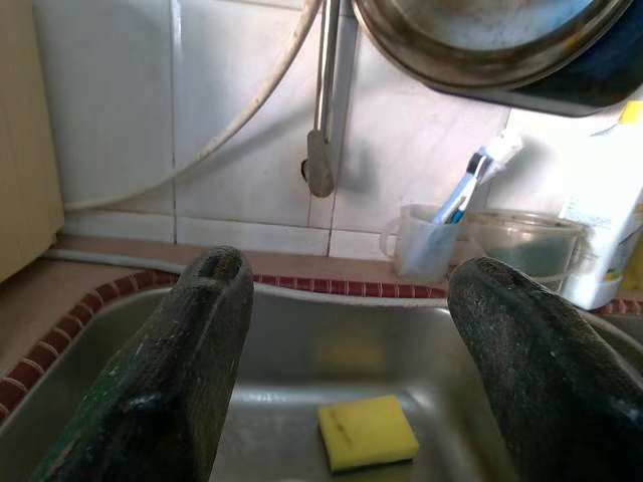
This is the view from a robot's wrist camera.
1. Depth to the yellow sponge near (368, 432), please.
43.2 centimetres
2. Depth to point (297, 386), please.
47.8 centimetres
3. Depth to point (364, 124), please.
46.3 centimetres
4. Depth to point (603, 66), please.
41.4 centimetres
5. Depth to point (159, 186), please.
46.7 centimetres
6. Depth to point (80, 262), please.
42.1 centimetres
